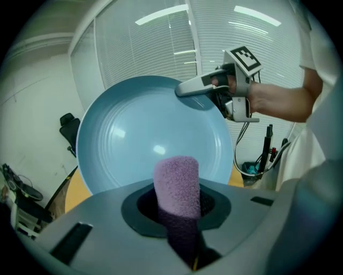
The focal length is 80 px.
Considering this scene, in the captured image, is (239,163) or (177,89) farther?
(239,163)

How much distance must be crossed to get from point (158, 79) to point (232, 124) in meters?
0.701

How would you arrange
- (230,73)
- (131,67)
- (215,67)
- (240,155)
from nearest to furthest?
1. (230,73)
2. (215,67)
3. (131,67)
4. (240,155)

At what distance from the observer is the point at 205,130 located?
17.6 cm

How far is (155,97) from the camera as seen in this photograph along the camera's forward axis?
164 mm

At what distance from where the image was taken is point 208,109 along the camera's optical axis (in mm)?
163

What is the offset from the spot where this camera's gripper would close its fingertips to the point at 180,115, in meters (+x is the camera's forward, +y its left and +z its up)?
(0.066, -0.007, 0.102)

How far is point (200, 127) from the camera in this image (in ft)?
0.578

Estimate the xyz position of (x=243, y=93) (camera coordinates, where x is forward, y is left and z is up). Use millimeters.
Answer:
(112, -130, 82)

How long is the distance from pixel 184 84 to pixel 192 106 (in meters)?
0.048

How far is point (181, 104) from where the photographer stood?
170 mm

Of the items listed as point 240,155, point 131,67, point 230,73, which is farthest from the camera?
point 240,155

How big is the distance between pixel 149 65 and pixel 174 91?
687 mm

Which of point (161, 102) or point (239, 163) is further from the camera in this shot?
point (239, 163)

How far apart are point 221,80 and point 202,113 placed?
7.8 centimetres

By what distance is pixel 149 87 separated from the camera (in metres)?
0.152

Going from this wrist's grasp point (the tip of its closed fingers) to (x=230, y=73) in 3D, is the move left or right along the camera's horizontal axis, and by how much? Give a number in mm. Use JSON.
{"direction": "right", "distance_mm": 106}

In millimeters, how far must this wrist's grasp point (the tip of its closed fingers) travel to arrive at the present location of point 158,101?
149

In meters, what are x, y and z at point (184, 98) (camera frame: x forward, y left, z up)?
(0.165, -0.025, 0.085)

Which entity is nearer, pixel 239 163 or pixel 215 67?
pixel 215 67

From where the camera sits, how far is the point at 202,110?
0.167 meters

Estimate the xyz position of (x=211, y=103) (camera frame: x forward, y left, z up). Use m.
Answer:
(0.158, -0.081, 0.072)

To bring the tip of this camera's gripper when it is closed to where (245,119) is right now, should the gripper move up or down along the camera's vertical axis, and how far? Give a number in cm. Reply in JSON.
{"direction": "up", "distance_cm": 9.0}

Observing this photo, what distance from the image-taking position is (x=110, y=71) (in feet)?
2.086

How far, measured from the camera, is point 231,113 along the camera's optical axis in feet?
0.463

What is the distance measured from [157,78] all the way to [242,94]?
0.167 meters
